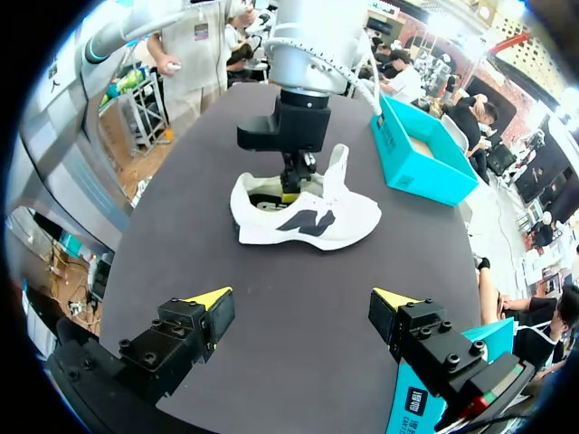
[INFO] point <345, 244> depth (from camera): 0.354m
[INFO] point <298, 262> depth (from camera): 0.347m
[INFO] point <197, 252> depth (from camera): 0.323m
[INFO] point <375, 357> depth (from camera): 0.271m
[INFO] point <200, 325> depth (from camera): 0.067m
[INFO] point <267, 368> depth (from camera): 0.244m
